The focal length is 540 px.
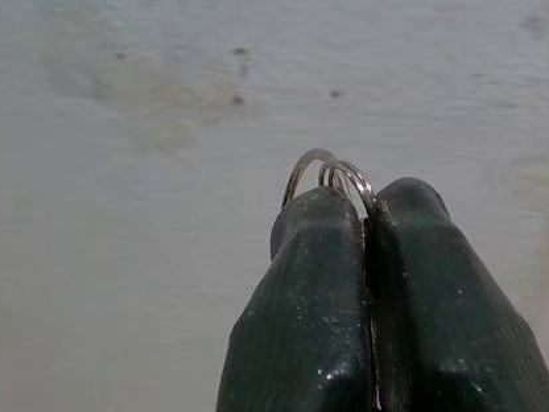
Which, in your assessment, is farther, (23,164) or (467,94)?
(23,164)

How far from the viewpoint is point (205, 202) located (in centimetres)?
31.7

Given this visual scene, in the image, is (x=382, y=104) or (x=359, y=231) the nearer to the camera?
(x=359, y=231)

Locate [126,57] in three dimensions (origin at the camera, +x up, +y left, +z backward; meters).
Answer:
(0.079, 0.078, -0.288)

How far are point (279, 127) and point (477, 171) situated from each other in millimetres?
105

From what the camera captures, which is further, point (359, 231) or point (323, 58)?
point (323, 58)

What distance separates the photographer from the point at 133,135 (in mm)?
310

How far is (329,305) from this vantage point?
63 mm

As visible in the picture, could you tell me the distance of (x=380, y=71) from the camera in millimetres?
254

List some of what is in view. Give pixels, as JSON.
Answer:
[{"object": "thin metal key ring", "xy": [329, 174]}]

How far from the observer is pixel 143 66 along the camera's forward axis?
288 mm

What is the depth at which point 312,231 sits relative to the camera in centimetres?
7.5

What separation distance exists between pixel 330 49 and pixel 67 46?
142 mm

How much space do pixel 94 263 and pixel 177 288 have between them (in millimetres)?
58

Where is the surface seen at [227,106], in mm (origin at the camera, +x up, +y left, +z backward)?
(53, 25, -285)

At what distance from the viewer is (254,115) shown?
0.28 metres

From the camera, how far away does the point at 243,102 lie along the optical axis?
0.28 metres

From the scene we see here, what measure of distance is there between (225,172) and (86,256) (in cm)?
12.3
